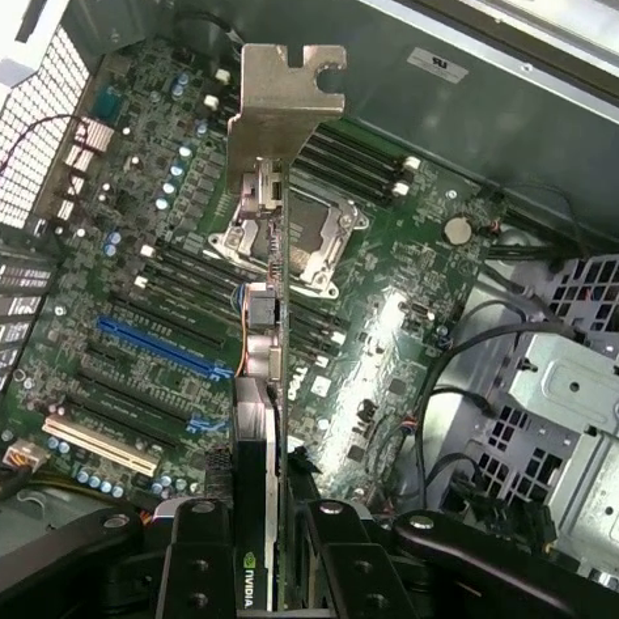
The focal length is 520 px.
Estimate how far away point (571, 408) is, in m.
0.303
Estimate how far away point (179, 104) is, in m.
0.373
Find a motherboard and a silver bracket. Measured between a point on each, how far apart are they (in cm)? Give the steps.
Motherboard: pixel (119, 390), depth ~ 37.7 cm
Silver bracket: pixel (567, 384), depth ~ 30.1 cm
Difference across the image ~ 28.1 cm
Depth difference = 37.7 - 30.1 = 7.6 cm
Distance = sqrt(difference across the image**2 + depth difference**2) = sqrt(28.1**2 + 7.6**2) = 29.1 cm
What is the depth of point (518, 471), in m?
0.345
